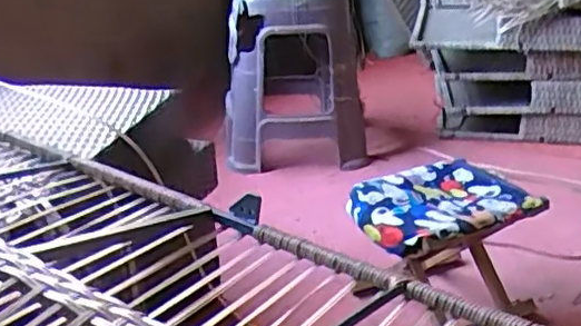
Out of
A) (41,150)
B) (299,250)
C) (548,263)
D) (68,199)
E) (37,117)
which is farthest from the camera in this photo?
(548,263)

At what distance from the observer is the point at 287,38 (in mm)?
1858

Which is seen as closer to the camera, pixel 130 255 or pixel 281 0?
pixel 130 255

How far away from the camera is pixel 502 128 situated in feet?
6.750

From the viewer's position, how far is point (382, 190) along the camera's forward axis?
122.2 centimetres

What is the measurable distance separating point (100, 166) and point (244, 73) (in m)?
0.968

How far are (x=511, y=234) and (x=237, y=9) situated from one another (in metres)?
0.937

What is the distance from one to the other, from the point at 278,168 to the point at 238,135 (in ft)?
0.478

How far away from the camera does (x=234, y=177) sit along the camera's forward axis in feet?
6.501

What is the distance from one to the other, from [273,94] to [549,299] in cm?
115.6

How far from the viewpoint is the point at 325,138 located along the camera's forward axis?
6.102 ft

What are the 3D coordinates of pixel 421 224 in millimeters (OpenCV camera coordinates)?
(217, 101, 1120)

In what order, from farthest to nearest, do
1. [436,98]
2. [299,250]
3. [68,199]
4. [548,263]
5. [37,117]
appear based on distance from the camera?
[436,98] > [548,263] > [37,117] > [68,199] > [299,250]

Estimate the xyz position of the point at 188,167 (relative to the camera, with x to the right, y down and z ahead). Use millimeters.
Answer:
(-195, 9, 1309)

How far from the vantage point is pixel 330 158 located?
1898 millimetres

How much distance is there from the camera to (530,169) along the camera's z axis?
6.107 feet

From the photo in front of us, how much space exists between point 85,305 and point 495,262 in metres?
1.022

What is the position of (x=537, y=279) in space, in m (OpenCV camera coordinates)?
(0.505, 0.239, 1.374)

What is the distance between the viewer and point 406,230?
112.3 cm

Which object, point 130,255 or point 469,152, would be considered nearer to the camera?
point 130,255

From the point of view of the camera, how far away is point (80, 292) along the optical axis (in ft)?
1.813

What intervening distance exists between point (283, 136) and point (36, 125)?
0.774 meters

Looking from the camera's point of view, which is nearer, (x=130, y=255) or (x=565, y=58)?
(x=130, y=255)
